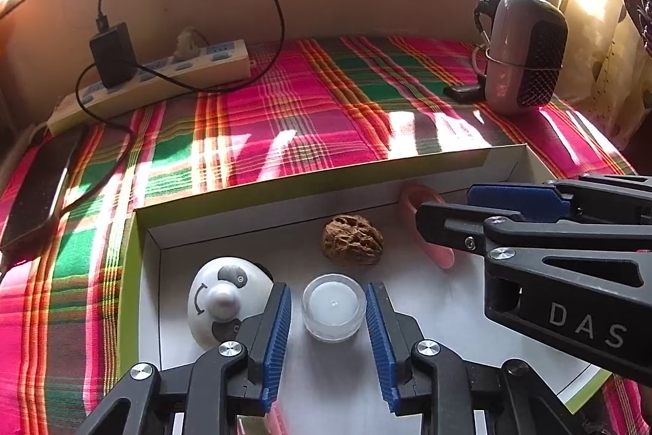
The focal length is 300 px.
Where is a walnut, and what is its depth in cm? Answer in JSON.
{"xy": [352, 240], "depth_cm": 13.1}
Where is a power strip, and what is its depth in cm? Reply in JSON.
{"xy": [220, 64], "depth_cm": 26.5}
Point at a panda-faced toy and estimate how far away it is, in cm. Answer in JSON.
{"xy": [230, 288], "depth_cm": 11.4}
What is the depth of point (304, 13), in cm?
35.4
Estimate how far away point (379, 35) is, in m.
0.403
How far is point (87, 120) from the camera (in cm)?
23.7
